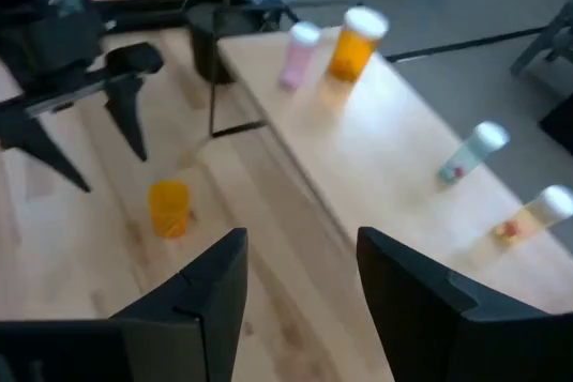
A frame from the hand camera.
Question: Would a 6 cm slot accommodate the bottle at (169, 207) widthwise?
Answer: Yes

